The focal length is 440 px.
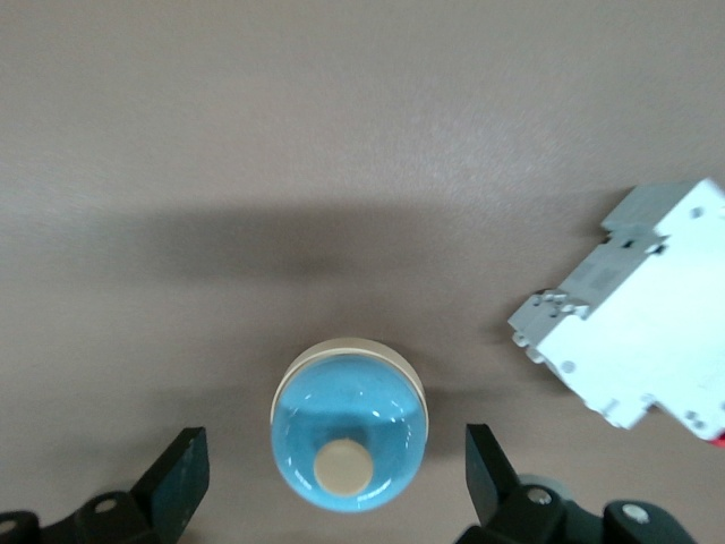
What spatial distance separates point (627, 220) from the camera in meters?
0.154

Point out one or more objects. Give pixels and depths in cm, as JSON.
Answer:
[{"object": "white breaker", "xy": [629, 340], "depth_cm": 14.0}, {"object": "bell", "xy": [350, 440], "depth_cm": 14.5}]

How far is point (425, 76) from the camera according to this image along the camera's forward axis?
16.2 cm

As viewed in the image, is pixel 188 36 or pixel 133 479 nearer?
pixel 188 36

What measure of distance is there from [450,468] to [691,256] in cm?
12.2

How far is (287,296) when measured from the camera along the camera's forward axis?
7.01 inches

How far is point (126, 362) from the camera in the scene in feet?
0.605

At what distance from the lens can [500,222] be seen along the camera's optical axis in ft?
0.558

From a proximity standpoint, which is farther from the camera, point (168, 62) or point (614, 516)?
point (168, 62)

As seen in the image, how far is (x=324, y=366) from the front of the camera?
0.529ft

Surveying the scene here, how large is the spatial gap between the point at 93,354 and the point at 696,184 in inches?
9.11

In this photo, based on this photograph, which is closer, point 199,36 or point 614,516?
point 614,516

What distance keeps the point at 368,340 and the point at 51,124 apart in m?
0.151

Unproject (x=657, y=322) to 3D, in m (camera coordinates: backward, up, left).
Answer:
(-0.139, -0.016, -0.094)

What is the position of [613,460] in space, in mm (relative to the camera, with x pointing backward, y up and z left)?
(-184, -79, -105)

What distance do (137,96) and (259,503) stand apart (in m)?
0.177

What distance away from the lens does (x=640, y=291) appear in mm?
138

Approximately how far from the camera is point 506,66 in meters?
0.161
